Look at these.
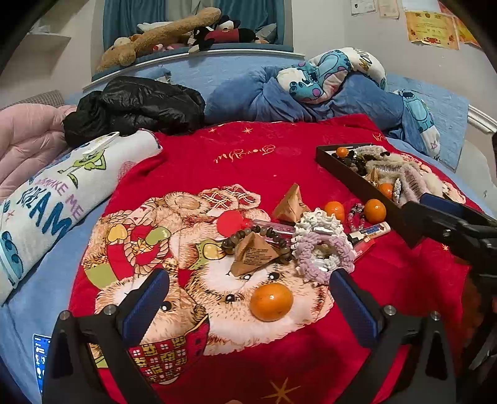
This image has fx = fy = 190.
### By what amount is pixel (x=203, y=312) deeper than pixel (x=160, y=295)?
Roughly 3.0 inches.

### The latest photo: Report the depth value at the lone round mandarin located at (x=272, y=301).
Its depth is about 6.2 inches.

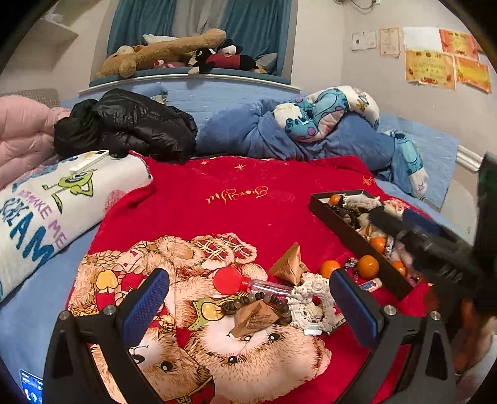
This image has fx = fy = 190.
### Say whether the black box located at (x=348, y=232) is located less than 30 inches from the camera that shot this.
yes

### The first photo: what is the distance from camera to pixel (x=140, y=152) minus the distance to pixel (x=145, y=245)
It's 6.8 inches farther away.

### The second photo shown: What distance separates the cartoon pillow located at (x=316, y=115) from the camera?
The camera is 29.0 inches from the cartoon pillow located at (x=316, y=115).

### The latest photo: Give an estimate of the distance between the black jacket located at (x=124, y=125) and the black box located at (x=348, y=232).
My estimate is 29.9 inches.

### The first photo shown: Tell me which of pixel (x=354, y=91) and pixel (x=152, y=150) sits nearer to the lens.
Looks like pixel (x=152, y=150).

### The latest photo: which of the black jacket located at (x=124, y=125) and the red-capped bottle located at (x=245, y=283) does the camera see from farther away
That would be the black jacket.

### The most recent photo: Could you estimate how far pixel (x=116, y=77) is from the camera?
29.9 inches.

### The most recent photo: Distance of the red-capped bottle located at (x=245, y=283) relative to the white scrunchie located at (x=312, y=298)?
That's roughly 3.6 inches.

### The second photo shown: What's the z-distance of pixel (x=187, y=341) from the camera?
About 6.5 inches.

